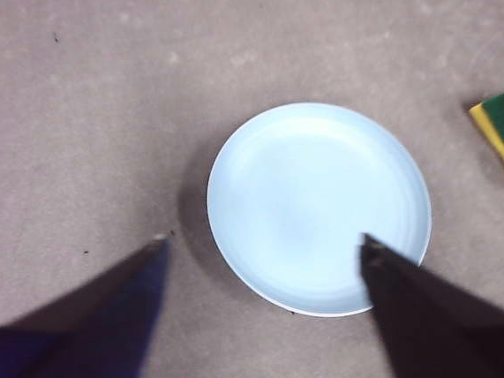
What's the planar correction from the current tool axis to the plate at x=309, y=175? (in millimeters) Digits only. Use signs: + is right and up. 44, -74
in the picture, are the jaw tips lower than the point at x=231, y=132 yes
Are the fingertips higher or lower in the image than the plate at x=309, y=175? lower
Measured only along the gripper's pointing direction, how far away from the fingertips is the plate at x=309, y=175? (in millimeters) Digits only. 250
